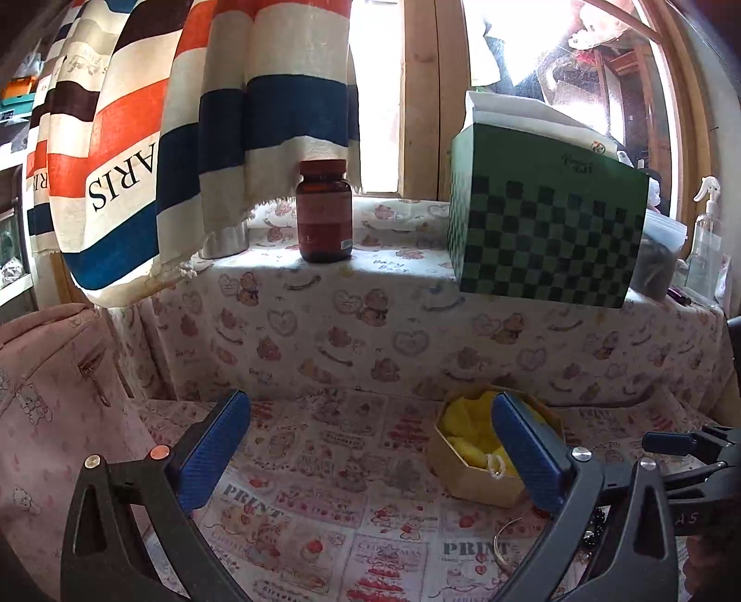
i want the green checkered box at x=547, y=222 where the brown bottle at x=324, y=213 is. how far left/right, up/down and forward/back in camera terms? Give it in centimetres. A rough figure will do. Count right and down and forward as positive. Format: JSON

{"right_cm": -18, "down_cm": -2, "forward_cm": 8}

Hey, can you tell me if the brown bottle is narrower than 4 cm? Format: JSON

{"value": false}

